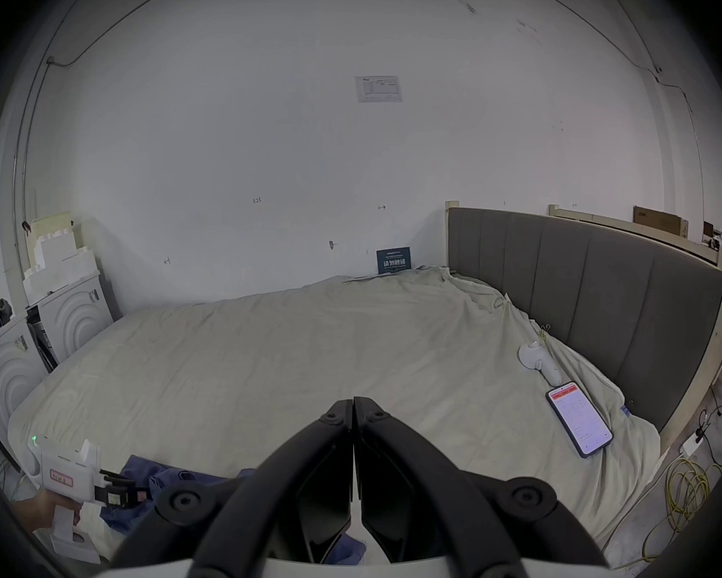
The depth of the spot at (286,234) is 1157 millimeters.
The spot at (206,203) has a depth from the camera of 1050 millimeters.
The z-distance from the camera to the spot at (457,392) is 421 millimeters.
